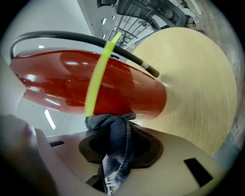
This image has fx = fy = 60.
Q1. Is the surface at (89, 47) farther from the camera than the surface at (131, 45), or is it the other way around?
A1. The surface at (89, 47)

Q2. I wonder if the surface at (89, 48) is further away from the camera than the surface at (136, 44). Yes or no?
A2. Yes

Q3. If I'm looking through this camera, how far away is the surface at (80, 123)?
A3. About 3.74 m

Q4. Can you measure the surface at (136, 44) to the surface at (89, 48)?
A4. About 3.96 m

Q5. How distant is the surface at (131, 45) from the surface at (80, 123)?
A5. About 5.79 m

